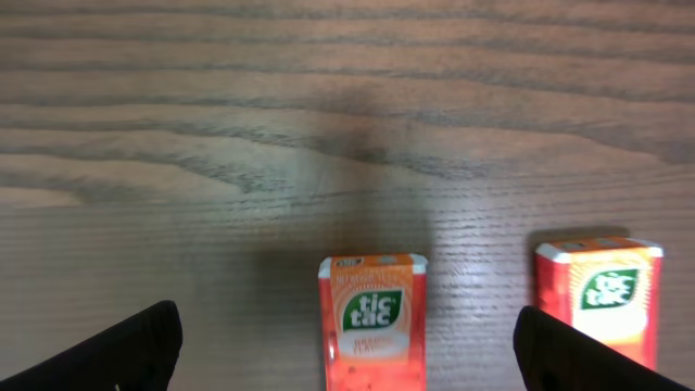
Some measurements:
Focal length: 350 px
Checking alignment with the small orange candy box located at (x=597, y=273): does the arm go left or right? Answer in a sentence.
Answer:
To bring the tool in line with the small orange candy box located at (x=597, y=273), nudge it right.
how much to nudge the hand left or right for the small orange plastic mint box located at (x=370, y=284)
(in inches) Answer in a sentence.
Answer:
The side-to-side move that centers the gripper on the small orange plastic mint box located at (x=370, y=284) is 0.3 inches to the right.
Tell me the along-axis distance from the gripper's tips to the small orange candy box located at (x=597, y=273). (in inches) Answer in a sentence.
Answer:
Depth-wise, along the approach, the small orange candy box located at (x=597, y=273) lies in front of the fingers by 1.3 inches.
